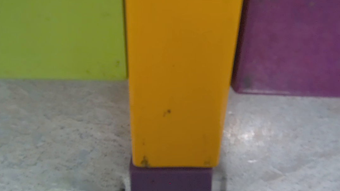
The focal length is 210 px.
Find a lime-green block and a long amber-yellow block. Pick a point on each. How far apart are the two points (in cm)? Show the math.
Lime-green block: pixel (7, 15), depth: about 5.2 cm
Long amber-yellow block: pixel (184, 29), depth: about 5.4 cm
Gap in the image plane: about 4.4 cm
Depth gap = 5.4 - 5.2 = 0.2 cm
Distance = sqrt(gap in the image plane^2 + depth gap^2) = sqrt(4.4^2 + 0.2^2) = 4.4 cm
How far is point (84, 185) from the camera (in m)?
0.091
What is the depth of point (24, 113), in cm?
7.8
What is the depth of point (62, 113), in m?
0.078
